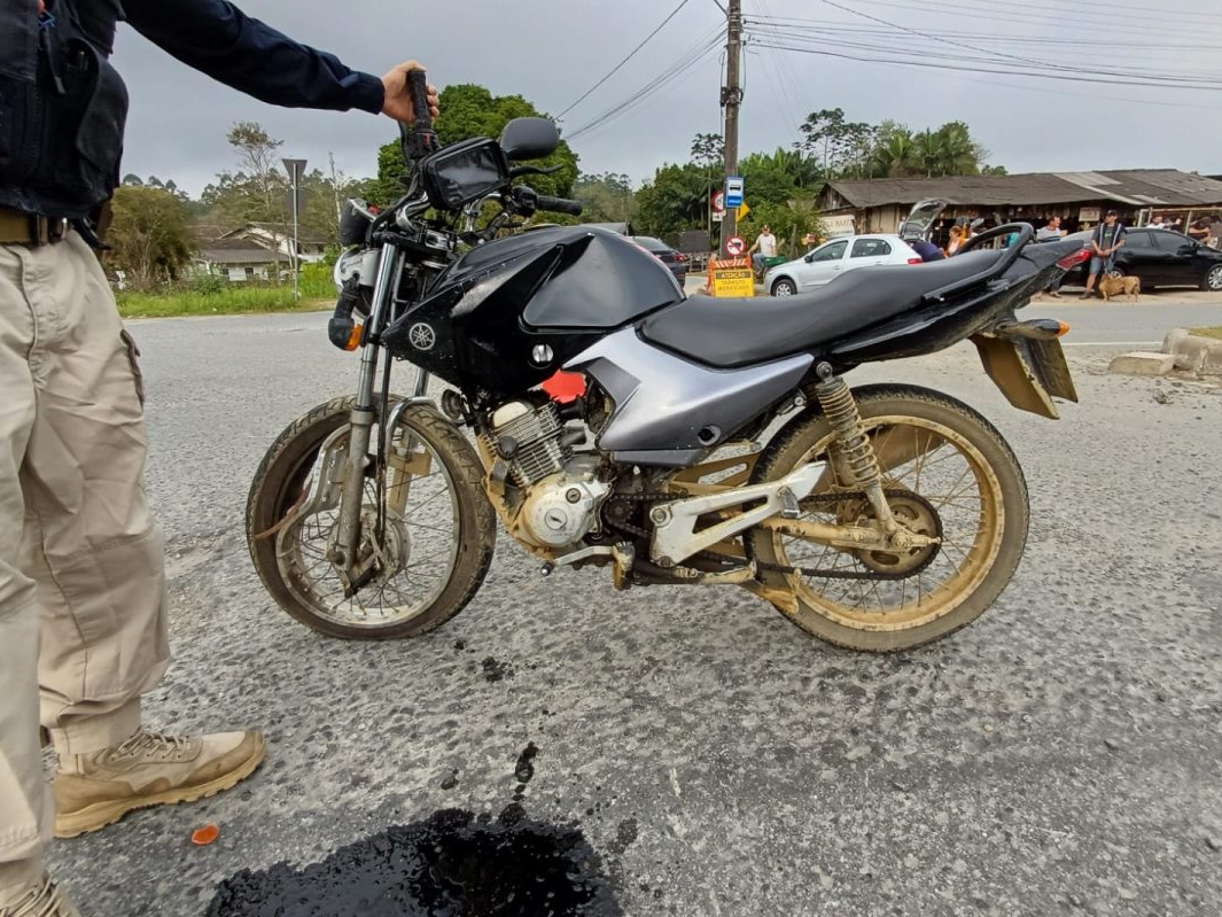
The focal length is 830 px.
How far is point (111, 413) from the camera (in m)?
1.38
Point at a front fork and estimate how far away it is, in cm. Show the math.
Pixel: (364, 426)
Opposite edges: (344, 589), (394, 247)
Span in pixels = sqrt((394 - 344)^2 + (589 - 247)^2) = 346 px
Physical span: about 76.0 cm
Distance = focal length * physical span / span in pixels = 830 * 76.0 / 346 = 182.3 cm
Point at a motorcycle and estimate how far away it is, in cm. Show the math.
Pixel: (646, 418)
Opposite edges: (302, 418), (1052, 418)
Span in pixels = 1052 - 302 = 750 px
Physical span: about 162.4 cm
Distance = focal length * physical span / span in pixels = 830 * 162.4 / 750 = 179.7 cm
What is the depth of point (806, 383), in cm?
173.7
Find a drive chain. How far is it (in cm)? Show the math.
Pixel: (741, 561)
Opposite edges: (606, 503), (901, 577)
Span in pixels = sqrt((901 - 606)^2 + (577 - 503)^2) = 304 px
Physical span: about 66.5 cm
Distance = focal length * physical span / span in pixels = 830 * 66.5 / 304 = 181.6 cm
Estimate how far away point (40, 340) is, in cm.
127.4
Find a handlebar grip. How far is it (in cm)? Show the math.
Pixel: (423, 117)
Opposite edges: (418, 68), (419, 157)
Span in pixels = sqrt((419 - 418)^2 + (157 - 68)^2) = 89 px
Physical span: about 19.8 cm
Distance = focal length * physical span / span in pixels = 830 * 19.8 / 89 = 184.7 cm
